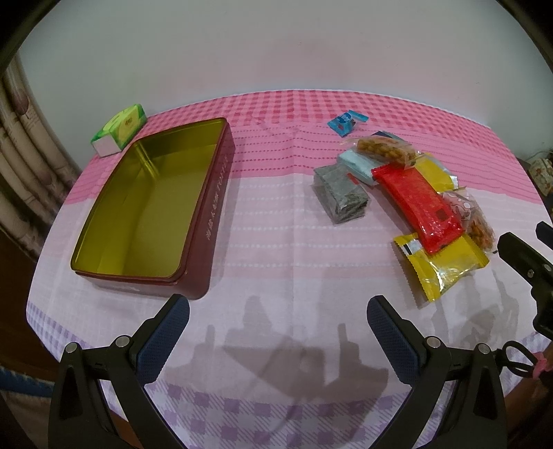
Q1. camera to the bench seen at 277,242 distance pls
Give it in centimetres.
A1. Looks like 20.7 cm.

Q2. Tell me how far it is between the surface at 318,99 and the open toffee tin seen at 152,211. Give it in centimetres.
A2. About 38.0 cm apart.

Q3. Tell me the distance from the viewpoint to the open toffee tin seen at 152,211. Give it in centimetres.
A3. 24.8 cm.

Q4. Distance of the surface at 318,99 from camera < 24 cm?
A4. No

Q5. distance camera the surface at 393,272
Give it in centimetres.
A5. Looks like 17.7 cm.

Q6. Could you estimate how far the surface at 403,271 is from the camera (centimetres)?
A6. About 17.5 cm.

